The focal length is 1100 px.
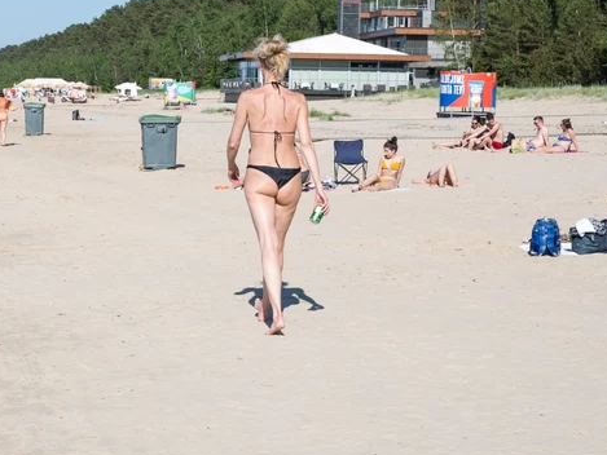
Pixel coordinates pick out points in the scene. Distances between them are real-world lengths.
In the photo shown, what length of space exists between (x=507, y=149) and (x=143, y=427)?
1791 centimetres

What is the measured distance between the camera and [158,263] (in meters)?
9.72

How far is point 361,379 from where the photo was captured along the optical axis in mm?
5961

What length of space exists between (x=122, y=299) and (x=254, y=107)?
217 centimetres

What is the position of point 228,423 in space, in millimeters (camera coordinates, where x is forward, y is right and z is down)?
(5146, -350, 902)

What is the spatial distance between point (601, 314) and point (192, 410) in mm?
3487

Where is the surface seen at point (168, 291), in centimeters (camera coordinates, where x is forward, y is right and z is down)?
(842, -103, 49)

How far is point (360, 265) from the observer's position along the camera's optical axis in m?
9.69

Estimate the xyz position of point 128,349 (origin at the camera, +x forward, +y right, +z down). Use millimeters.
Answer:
(6535, -1037, 727)

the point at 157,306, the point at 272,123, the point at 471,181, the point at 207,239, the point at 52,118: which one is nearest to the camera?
the point at 272,123

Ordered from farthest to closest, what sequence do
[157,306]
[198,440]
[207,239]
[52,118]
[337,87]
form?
1. [337,87]
2. [52,118]
3. [207,239]
4. [157,306]
5. [198,440]

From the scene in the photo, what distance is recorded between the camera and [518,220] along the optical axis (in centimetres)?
1247

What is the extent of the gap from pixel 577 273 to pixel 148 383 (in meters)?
4.66

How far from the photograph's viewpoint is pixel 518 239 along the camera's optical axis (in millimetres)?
11120

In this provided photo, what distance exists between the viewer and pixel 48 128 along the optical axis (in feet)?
126

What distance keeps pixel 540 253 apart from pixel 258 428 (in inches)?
220

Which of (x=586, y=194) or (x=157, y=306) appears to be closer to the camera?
(x=157, y=306)

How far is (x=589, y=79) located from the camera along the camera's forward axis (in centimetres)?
5729

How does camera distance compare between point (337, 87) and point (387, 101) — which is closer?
point (387, 101)

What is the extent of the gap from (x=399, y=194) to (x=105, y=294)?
7.59m

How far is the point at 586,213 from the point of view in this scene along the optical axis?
505 inches

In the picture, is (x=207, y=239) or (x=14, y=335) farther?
(x=207, y=239)

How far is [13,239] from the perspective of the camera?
1114 cm
